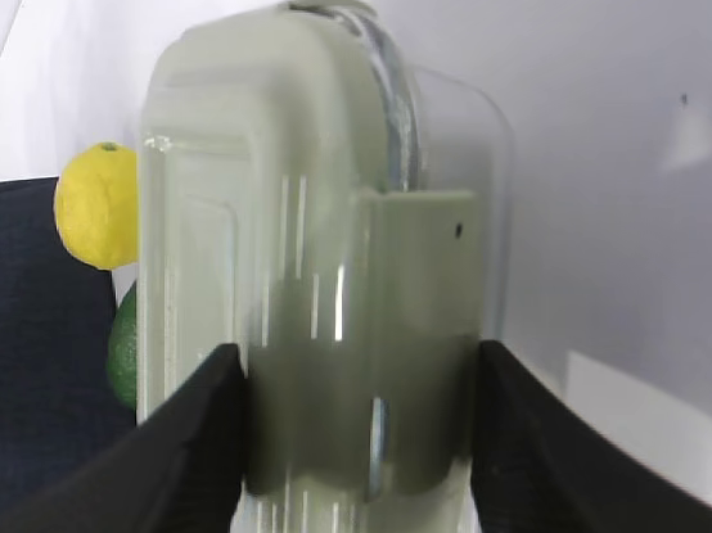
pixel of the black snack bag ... No black snack bag visible.
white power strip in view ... No.
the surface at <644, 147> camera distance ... 11.9 cm.
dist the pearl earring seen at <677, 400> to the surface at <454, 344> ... No pearl earring in this image.
